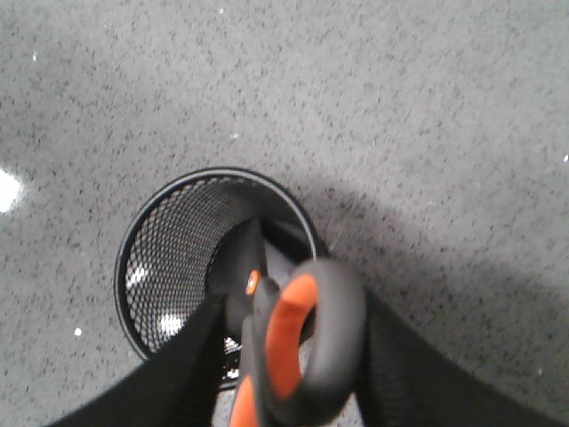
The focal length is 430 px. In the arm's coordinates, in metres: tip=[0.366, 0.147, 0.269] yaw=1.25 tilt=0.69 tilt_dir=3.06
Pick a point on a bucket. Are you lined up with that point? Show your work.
Bucket: at (178, 248)
Spot straight below the gripper: (293, 323)
Gap right in the picture ≈ -0.072 m
Gap up in the picture ≈ 0.041 m
Picture right, in the arm's axes = (cos(yaw), sin(yaw)) = (cos(1.25), sin(1.25)) = (0.315, 0.949)
Picture up, in the arm's axes = (-sin(yaw), cos(yaw)) = (-0.949, 0.315)
Move = gap right · picture right + gap up · picture up = -0.072 · (0.315, 0.949) + 0.041 · (-0.949, 0.315) = (-0.062, -0.055) m
Target = tip + move = (0.366, 0.147) + (-0.062, -0.055) = (0.304, 0.092) m
Distance to move = √((-0.062)² + (-0.055)²) = 0.083 m
Lined up (within 0.02 m)? 0.083 ≥ 0.02, so no
